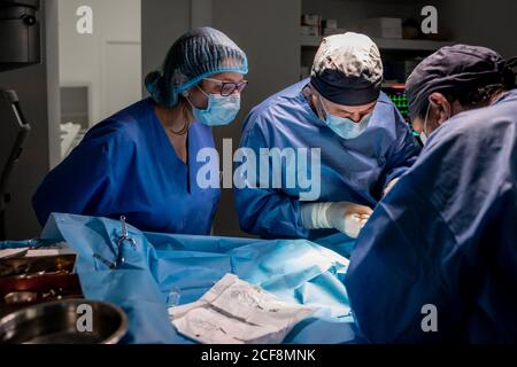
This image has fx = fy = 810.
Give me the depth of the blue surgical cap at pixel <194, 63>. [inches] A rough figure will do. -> 90
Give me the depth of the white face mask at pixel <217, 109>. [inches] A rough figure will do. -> 92
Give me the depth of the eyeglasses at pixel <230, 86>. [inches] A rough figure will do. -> 91
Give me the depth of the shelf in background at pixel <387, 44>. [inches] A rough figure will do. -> 127
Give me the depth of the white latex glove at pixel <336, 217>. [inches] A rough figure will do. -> 88
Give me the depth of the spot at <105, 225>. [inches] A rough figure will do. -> 78
